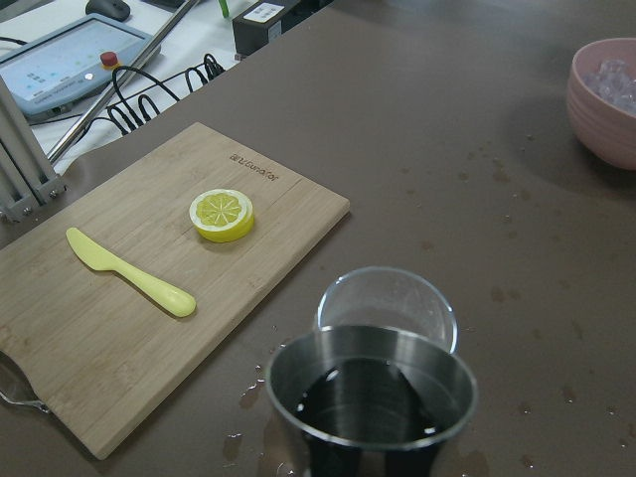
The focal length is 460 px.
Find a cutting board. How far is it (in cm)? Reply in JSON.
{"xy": [199, 339], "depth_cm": 39.5}
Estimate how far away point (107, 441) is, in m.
0.341
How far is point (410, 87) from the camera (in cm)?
67.6
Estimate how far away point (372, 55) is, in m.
0.737
